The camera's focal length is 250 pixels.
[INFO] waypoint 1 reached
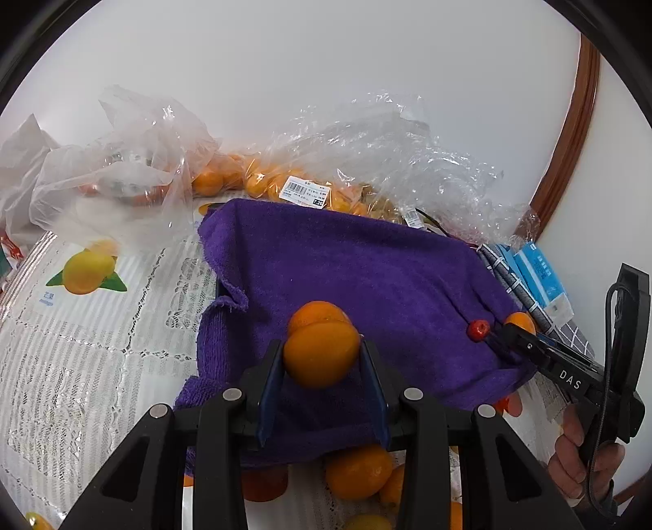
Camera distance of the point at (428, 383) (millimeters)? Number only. 170
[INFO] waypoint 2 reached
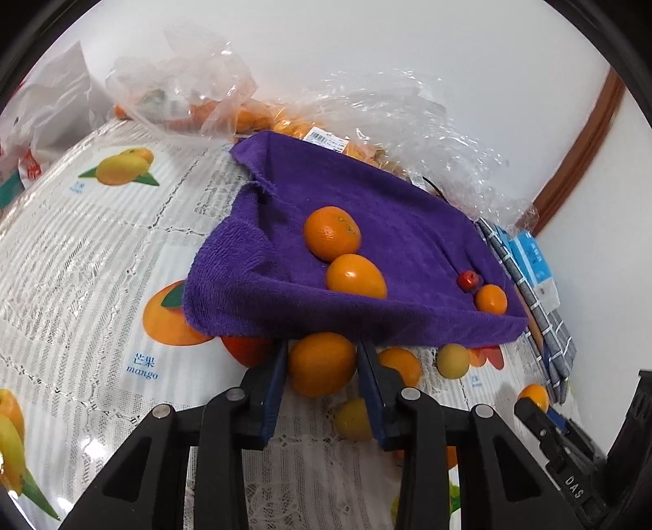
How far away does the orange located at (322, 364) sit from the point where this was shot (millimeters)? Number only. 104
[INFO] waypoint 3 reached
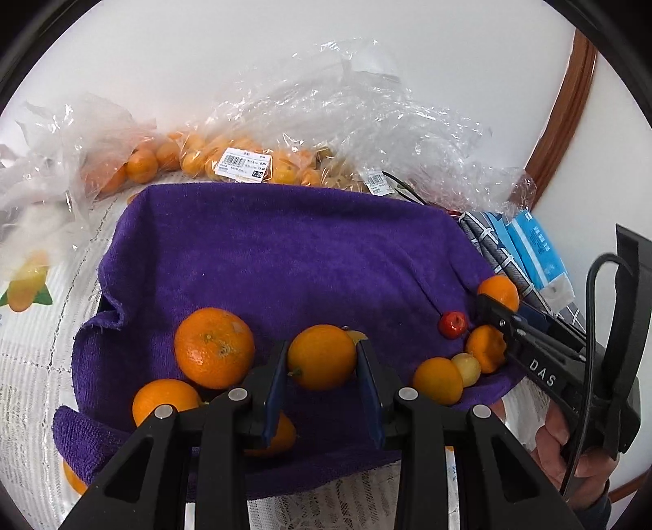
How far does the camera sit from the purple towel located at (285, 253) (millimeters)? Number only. 197
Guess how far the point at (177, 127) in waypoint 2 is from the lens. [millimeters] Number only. 215
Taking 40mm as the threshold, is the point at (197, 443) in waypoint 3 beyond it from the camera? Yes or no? yes
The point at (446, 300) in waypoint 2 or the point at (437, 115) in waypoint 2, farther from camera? point at (437, 115) in waypoint 2
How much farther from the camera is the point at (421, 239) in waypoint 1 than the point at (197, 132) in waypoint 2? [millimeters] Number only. 75
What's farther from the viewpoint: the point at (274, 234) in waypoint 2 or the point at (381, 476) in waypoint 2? point at (274, 234) in waypoint 2
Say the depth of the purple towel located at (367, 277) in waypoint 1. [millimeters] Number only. 242
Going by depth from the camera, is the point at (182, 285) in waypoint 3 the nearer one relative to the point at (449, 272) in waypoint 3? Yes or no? yes
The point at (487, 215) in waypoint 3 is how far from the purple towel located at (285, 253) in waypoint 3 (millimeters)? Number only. 290
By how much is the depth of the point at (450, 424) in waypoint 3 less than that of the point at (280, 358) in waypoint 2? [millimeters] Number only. 38
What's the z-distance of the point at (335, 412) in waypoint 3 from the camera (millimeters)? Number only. 127
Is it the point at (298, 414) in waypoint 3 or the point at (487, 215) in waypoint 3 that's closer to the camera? point at (298, 414) in waypoint 3
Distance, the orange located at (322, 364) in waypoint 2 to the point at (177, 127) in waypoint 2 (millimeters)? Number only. 297
